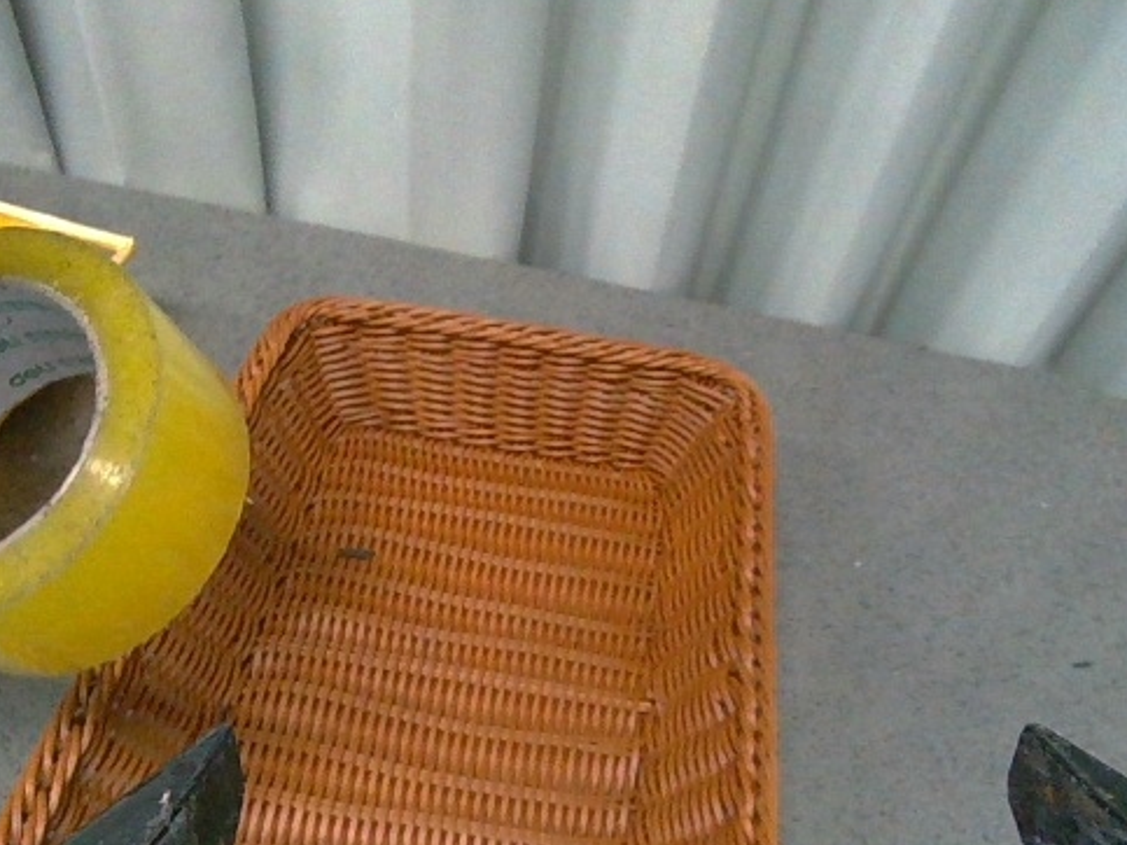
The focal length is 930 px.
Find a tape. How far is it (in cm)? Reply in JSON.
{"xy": [15, 484], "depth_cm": 27.8}
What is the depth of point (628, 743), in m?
0.376
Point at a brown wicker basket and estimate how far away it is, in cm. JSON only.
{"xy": [477, 633], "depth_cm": 40.4}
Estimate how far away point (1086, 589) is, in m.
0.481
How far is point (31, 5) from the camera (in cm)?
54.6
